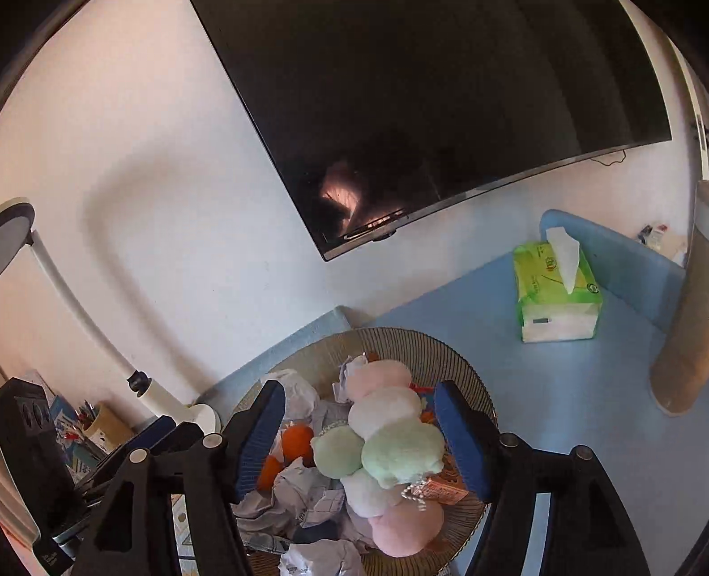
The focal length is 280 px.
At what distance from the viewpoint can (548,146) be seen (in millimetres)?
245

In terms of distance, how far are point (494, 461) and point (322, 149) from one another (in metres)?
0.243

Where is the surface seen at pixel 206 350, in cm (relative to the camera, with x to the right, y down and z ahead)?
(-24.1, 9.6, 39.3)

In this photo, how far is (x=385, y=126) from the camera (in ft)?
0.719

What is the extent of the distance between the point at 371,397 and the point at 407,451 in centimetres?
5.9

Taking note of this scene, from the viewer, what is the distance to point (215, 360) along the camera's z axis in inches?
15.90

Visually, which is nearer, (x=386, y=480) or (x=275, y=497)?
(x=386, y=480)

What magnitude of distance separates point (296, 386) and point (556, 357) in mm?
285

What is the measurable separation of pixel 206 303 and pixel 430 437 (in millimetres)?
347

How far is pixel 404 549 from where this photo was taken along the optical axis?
0.110 meters

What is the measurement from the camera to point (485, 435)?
69mm

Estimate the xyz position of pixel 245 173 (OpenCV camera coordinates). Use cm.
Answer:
(-13.4, -14.3, 30.2)

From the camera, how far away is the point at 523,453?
57 mm

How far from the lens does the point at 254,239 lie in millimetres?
340

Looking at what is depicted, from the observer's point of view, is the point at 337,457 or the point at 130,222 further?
the point at 130,222

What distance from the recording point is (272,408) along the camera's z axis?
0.094 m

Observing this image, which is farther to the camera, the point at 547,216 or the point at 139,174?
the point at 547,216
